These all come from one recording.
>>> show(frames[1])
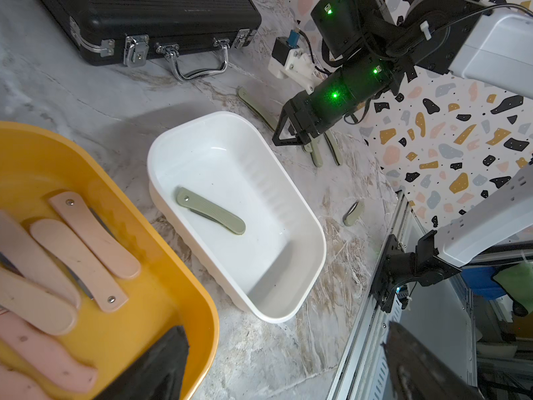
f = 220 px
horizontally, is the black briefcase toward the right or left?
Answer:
left
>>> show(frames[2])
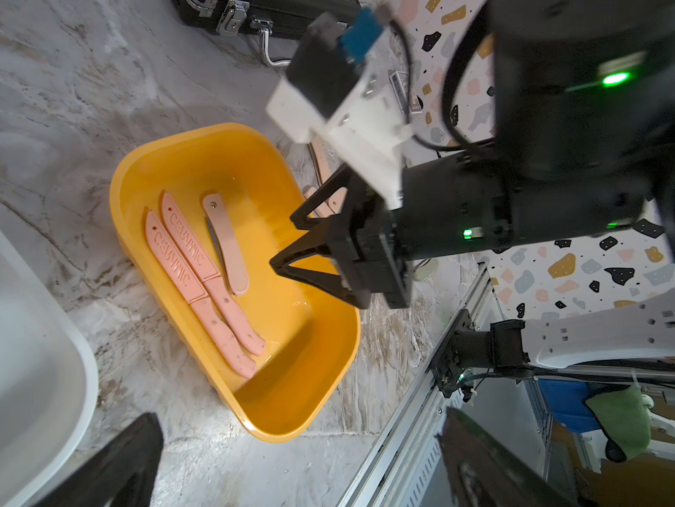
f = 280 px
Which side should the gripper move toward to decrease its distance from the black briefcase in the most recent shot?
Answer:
left
